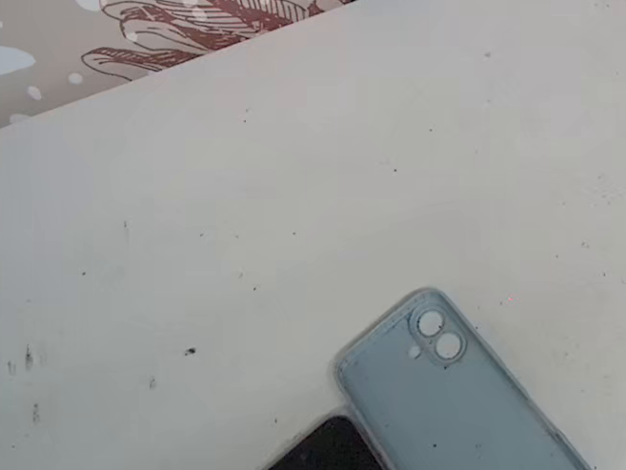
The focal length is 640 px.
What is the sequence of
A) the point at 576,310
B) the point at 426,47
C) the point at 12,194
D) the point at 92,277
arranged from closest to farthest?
the point at 576,310 < the point at 92,277 < the point at 426,47 < the point at 12,194

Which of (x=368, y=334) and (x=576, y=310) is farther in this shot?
(x=368, y=334)

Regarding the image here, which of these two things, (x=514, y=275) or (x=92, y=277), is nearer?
(x=514, y=275)

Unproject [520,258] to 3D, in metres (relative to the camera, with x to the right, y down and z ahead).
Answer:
(0.127, 0.015, 0.388)

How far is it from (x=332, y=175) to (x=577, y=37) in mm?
222

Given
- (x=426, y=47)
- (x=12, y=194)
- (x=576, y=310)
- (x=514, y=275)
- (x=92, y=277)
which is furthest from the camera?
(x=12, y=194)

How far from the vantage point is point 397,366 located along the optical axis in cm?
37.9

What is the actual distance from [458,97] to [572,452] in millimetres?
260

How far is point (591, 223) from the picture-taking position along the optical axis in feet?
1.26

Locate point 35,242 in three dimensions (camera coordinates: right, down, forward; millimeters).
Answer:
(-175, 0, 519)

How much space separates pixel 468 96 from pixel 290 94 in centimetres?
14.3

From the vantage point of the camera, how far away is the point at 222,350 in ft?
1.39

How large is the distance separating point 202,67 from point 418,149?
0.705 feet

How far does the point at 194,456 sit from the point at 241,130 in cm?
22.5

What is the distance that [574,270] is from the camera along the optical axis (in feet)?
1.22

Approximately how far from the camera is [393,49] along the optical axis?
0.53 metres

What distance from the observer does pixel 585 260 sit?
0.37m

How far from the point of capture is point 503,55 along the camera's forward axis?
0.49 meters

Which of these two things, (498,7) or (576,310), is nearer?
(576,310)

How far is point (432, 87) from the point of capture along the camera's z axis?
493 millimetres

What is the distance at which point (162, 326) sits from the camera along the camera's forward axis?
446 mm

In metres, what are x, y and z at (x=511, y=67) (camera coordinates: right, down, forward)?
(0.153, -0.123, 0.480)

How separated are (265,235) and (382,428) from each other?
154 millimetres
